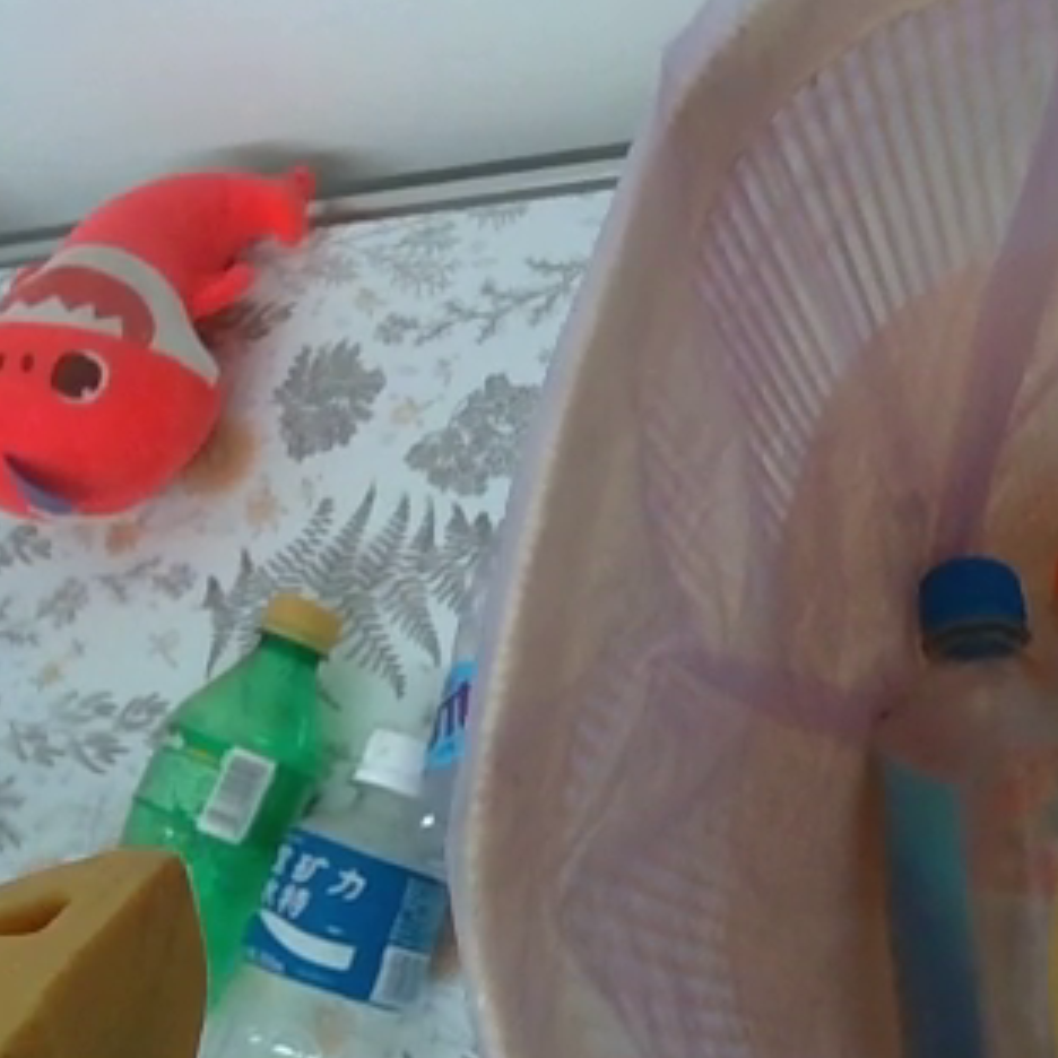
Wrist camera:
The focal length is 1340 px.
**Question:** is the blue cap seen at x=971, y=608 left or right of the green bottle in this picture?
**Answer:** Right

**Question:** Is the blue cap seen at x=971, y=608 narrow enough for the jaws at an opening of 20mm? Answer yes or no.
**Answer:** No

